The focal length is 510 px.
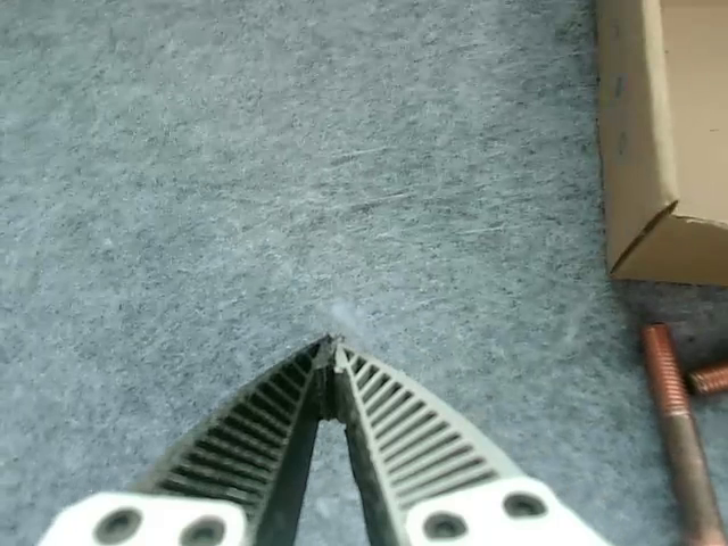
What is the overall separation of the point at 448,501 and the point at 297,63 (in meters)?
0.223

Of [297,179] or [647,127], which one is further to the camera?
[297,179]

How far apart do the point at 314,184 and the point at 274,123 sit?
0.040 m

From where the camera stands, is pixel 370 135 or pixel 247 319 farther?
pixel 370 135

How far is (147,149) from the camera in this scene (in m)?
0.242

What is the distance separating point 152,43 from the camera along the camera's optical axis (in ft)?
0.886

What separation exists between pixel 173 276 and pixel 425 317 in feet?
0.345

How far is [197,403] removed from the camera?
18.9 centimetres

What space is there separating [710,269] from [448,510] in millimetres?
136

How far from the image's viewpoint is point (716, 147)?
0.193 metres

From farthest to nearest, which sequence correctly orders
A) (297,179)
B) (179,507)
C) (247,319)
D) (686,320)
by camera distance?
(297,179) > (247,319) > (686,320) > (179,507)

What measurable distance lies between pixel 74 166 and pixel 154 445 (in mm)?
142

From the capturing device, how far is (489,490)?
0.255 ft

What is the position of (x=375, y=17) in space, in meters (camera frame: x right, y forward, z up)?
(0.006, 0.251, 0.125)

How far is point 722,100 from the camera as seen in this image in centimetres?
20.0

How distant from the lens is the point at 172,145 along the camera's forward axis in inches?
9.46

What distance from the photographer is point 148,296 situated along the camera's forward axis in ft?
0.690

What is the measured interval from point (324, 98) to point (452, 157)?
0.068 m

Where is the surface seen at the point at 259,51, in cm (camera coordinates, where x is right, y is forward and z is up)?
(-5.2, 25.5, 11.0)

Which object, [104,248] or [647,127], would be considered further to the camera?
[104,248]

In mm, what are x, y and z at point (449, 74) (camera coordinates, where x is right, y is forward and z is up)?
(38, 230, 89)

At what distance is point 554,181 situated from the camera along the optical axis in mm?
201

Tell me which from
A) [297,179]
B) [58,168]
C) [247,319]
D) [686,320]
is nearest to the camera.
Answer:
[686,320]
